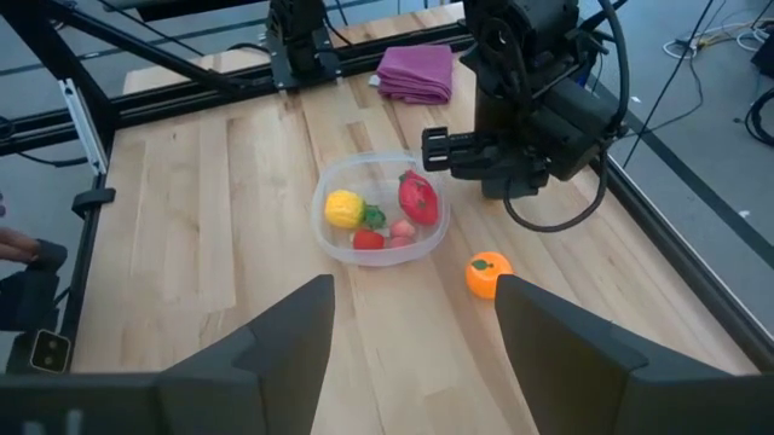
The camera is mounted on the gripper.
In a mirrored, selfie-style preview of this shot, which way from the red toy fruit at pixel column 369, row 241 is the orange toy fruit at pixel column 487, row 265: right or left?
left

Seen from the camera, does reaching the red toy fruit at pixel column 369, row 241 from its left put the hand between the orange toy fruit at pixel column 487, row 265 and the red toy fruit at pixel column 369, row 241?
no

